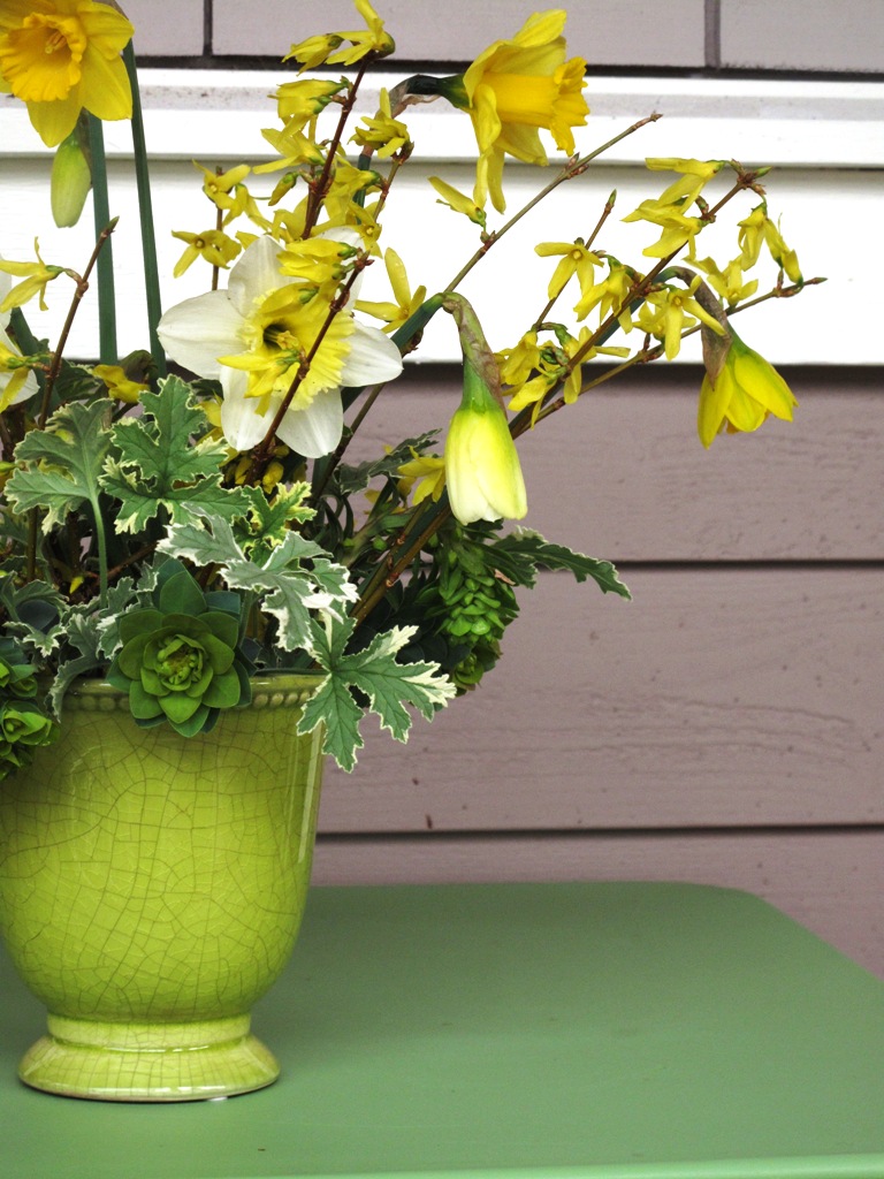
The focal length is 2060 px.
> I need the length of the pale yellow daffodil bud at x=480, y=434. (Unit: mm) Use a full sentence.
Physically, the pale yellow daffodil bud at x=480, y=434 is about 82 mm in length.
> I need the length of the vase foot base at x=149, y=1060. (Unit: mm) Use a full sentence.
Physically, the vase foot base at x=149, y=1060 is about 99 mm in length.
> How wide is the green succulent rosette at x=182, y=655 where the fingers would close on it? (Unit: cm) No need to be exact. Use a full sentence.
The real width of the green succulent rosette at x=182, y=655 is roughly 6 cm.
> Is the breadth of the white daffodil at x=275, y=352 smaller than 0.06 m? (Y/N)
N.
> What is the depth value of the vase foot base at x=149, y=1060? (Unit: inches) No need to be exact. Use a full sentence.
From where the picture was taken, the vase foot base at x=149, y=1060 is about 32 in away.
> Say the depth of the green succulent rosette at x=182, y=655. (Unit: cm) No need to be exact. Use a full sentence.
Seen from the camera, the green succulent rosette at x=182, y=655 lies at a depth of 77 cm.
